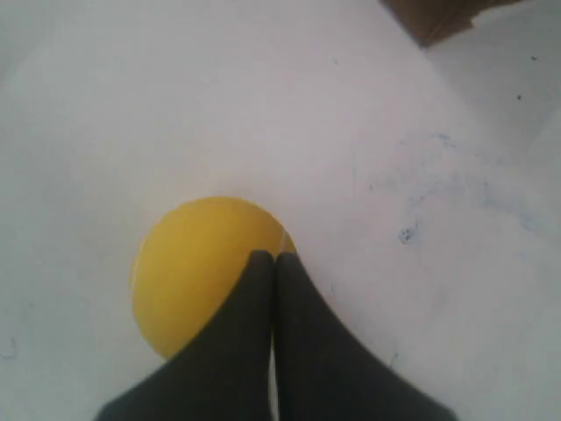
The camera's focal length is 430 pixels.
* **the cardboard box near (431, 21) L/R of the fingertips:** Right
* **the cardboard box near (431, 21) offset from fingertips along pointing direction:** 0.11 m
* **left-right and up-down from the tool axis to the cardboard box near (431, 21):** Right: 0.07 m, up: 0.08 m
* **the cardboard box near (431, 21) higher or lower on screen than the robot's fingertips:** Higher
